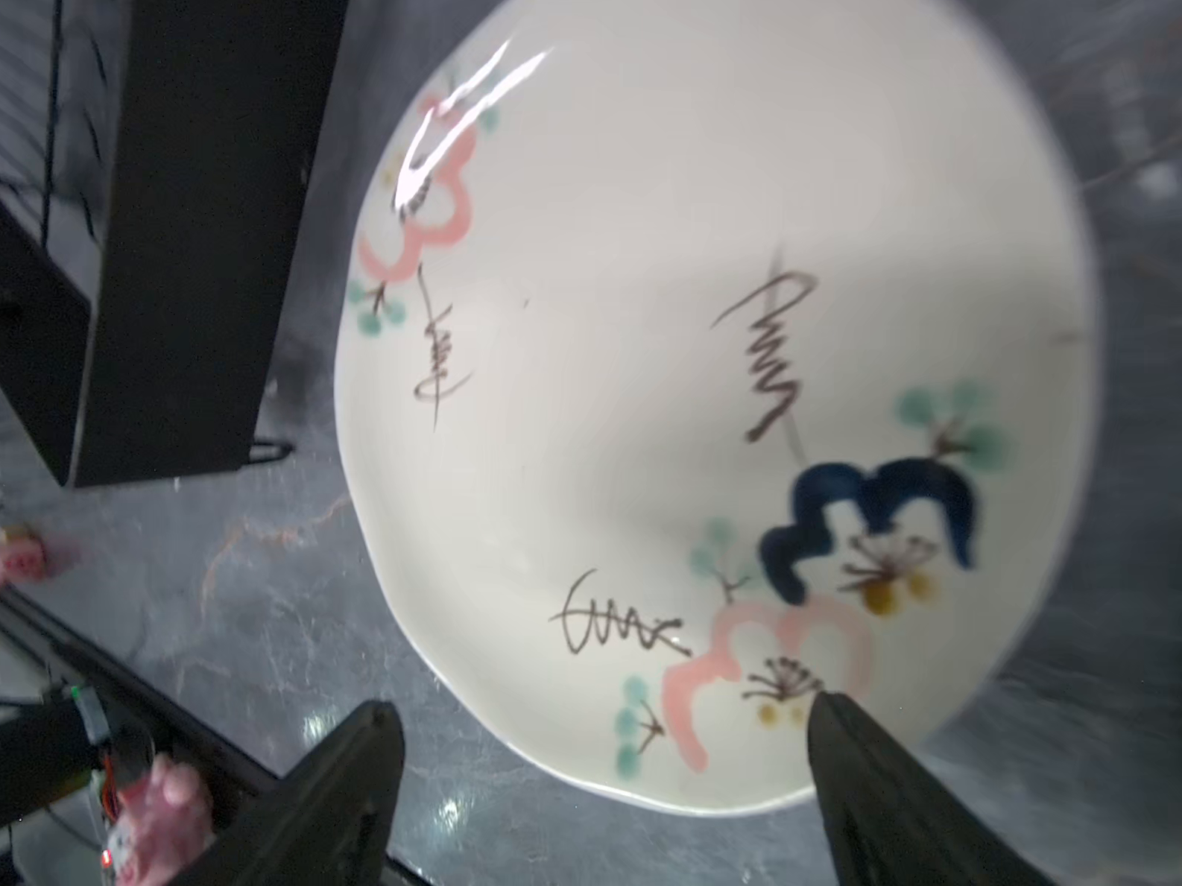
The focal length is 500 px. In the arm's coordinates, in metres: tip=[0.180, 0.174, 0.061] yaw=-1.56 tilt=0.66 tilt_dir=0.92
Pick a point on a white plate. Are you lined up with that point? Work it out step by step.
White plate: pixel (671, 151)
Where the gripper would land if lowered vertically: (688, 626)
Error right in the picture ~ -0.007 m
Error up in the picture ~ 0.115 m
Picture right, in the arm's axes = (cos(yaw), sin(yaw)) = (cos(-1.56), sin(-1.56)) = (0.011, -1.000)
Picture up, in the arm's axes = (-sin(yaw), cos(yaw)) = (1.000, 0.011)
Move = error right * picture right + error up * picture up = -0.007 * (0.011, -1.000) + 0.115 * (1.000, 0.011) = (0.115, 0.008) m
Target = tip + move = (0.180, 0.174) + (0.115, 0.008) = (0.295, 0.182) m
Distance to move = sqrt(0.115**2 + 0.008**2) = 0.115 m
Lined up (within 0.02 m)? 0.115 >= 0.02, so no
